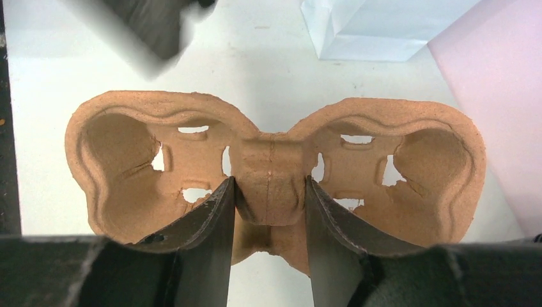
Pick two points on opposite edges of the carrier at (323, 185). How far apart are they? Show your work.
Actual size ≈ 20.8 cm
Opposite edges: (73, 177), (481, 191)
Size in pixels = √((481 − 73)² + (191 − 177)²) = 408 px
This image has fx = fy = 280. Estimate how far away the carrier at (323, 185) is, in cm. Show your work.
Depth = focal length × actual size / size in pixels = 280 × 20.8 / 408 = 14.3 cm
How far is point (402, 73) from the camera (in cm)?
52.8
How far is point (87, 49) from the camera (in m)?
0.324
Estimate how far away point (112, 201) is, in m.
0.157
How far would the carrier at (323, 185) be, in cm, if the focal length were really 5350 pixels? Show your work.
Depth = focal length × actual size / size in pixels = 5350 × 20.8 / 408 = 272.7 cm
